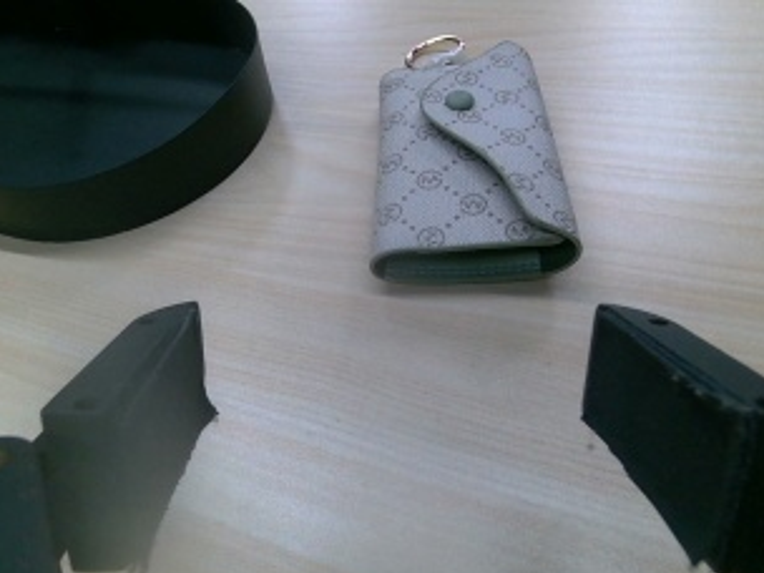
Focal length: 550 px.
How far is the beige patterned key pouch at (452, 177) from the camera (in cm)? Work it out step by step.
True size ≈ 6.1 cm
Edges: (378, 196), (556, 151)
Size in the image = √((556 − 378)² + (196 − 151)²) = 184 px
Distance = focal length × true size / size in the image = 550 × 6.1 / 184 = 18.2 cm
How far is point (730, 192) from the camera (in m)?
0.192
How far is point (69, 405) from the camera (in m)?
0.068
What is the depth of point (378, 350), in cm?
17.2
